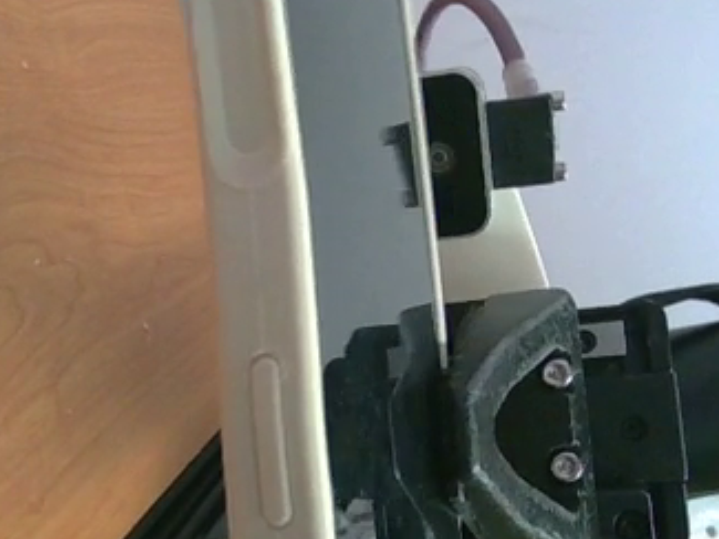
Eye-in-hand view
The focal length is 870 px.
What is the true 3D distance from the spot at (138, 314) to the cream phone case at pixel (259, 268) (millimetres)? 449 mm.
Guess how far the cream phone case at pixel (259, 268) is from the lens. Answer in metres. 0.087 m.
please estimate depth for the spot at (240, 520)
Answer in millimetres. 82 mm.
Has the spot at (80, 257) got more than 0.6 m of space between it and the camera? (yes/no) No.
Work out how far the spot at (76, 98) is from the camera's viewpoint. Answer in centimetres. 50.2 cm.
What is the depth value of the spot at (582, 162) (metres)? 0.725 m.
